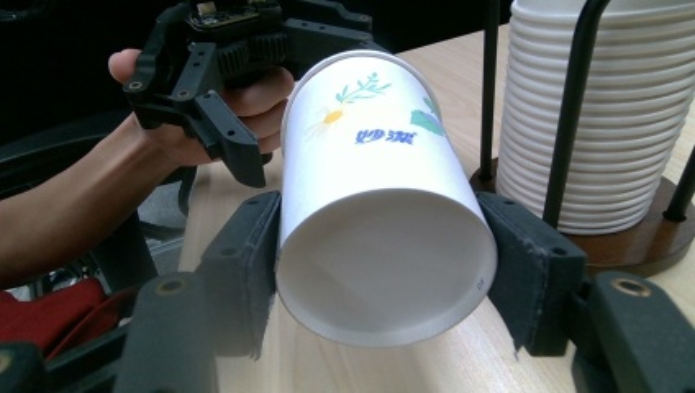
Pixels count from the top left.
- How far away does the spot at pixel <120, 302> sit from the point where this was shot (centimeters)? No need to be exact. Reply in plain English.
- The scene depth at the spot at pixel <120, 302> is 28cm.
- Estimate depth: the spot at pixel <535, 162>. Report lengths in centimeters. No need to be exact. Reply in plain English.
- From where the picture was taken, the spot at pixel <535, 162> is about 16cm away.
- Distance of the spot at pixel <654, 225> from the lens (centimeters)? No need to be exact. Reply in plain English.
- The distance from the camera to the spot at pixel <654, 225> is 17cm.
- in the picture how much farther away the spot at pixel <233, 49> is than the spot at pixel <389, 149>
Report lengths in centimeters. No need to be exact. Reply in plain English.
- The additional distance from the camera to the spot at pixel <233, 49>, beyond the spot at pixel <389, 149>, is 11cm.
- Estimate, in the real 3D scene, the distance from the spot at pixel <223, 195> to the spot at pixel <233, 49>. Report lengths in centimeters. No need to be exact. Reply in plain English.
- The real-world distance between the spot at pixel <223, 195> and the spot at pixel <233, 49> is approximately 13cm.
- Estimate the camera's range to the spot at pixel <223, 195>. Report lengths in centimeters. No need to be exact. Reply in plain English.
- From where the picture was taken, the spot at pixel <223, 195> is about 28cm away.
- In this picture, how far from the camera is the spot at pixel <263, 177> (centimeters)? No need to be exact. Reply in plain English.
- From the viewpoint of this photo, the spot at pixel <263, 177> is 13cm away.
